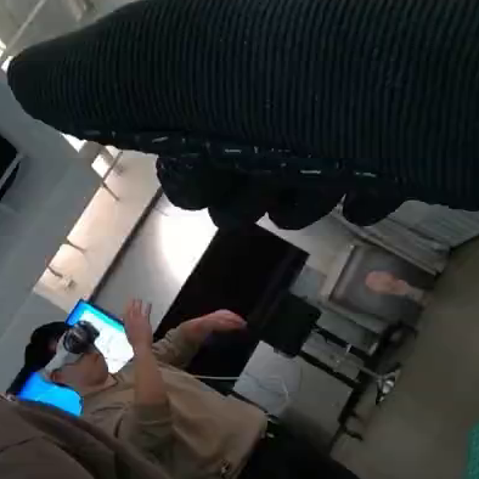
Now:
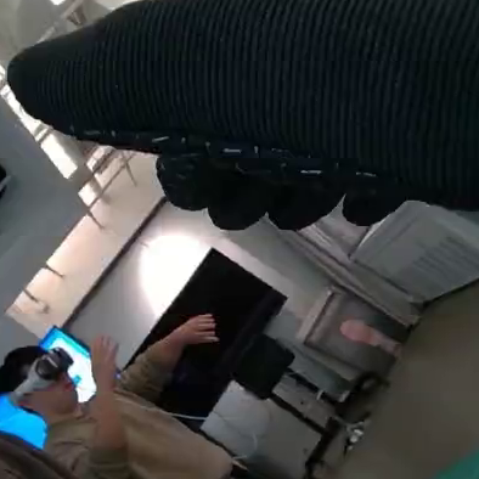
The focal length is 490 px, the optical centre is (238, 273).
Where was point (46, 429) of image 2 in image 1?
[81, 401]
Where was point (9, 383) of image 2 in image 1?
[40, 360]
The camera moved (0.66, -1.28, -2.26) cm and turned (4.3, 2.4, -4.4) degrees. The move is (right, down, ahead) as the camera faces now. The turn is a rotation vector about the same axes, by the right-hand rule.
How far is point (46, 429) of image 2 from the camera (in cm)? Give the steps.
Same point in image 1: (81, 401)
Lens distortion: small
Without the rotation = (81, 401) rotated by (-4.3, -2.4, 4.4) degrees = (43, 430)
Shift in x = 43 - 46 = -3 px, too small to triangulate
Depth by eye: about 121.4 cm
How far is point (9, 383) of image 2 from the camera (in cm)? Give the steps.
Same point in image 1: (40, 360)
Lens distortion: small
Without the rotation = (40, 360) rotated by (-4.3, -2.4, 4.4) degrees = (5, 384)
Shift in x = 5 - 9 = -4 px, too small to triangulate
Depth by eye: about 128.6 cm
